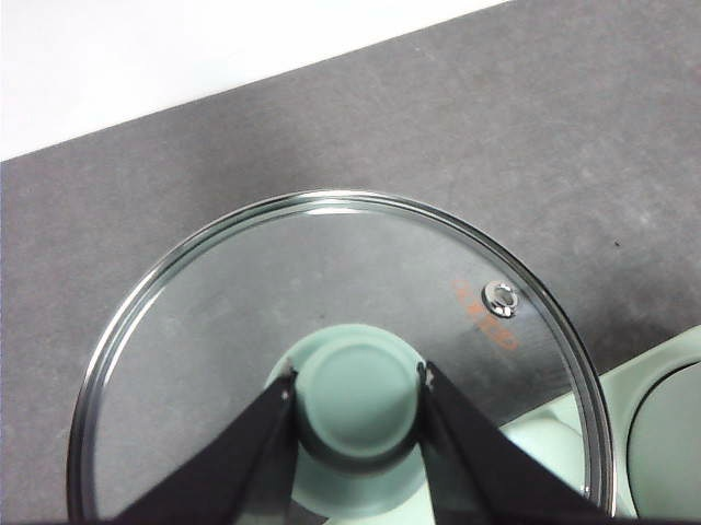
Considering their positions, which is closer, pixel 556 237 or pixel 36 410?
pixel 36 410

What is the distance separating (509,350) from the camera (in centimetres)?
37.8

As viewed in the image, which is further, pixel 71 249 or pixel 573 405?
pixel 71 249

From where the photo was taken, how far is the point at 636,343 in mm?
392

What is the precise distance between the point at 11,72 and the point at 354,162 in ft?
0.879

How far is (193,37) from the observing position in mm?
407

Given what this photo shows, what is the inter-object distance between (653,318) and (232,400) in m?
0.335

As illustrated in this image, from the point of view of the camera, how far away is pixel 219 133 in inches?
17.93

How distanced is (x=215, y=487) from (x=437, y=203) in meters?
0.383

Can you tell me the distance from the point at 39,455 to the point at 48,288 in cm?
12.4

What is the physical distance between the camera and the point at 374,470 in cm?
10.3

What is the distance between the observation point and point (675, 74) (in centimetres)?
51.0

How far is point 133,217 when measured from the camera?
41.7 cm

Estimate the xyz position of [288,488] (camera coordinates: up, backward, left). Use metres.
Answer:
(-0.049, -0.108, 0.015)

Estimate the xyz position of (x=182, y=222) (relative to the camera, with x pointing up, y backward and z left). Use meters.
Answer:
(0.034, -0.417, 0.147)

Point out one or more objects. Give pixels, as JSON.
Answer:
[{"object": "glass lid", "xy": [330, 264]}]

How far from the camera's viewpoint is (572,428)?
24.0cm

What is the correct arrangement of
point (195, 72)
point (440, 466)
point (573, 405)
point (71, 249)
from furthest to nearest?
1. point (195, 72)
2. point (71, 249)
3. point (573, 405)
4. point (440, 466)
